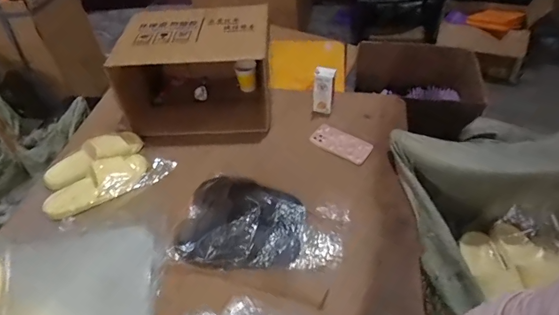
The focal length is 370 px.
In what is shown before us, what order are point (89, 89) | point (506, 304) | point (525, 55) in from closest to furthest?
1. point (506, 304)
2. point (89, 89)
3. point (525, 55)

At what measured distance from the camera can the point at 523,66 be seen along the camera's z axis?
6.991 ft

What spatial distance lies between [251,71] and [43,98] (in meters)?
1.294

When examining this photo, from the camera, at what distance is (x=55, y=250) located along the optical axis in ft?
2.182

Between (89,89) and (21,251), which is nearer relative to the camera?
(21,251)

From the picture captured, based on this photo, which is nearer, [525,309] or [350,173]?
[525,309]

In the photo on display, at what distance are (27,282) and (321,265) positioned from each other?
1.748 ft

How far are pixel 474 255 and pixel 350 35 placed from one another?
6.459 feet

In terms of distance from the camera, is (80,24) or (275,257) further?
(80,24)

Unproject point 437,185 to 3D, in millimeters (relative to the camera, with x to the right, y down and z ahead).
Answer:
(365, 66, 864)

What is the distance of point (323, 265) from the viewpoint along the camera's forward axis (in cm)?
76.8

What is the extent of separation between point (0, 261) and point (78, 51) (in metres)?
1.365

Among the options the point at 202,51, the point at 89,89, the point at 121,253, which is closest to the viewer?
the point at 121,253

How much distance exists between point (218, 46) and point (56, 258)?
1.870 feet

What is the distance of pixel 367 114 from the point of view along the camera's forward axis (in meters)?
1.022

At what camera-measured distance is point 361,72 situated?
162.2cm

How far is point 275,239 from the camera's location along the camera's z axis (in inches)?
28.04

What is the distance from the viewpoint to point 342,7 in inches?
87.28

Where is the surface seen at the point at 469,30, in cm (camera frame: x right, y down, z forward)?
(84.2, -56.3, 165.5)

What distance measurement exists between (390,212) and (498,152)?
273 mm

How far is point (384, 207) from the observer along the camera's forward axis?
2.982 ft

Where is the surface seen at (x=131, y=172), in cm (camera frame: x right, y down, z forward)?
(-36.1, 3.6, 91.3)

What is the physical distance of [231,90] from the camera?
1.119m
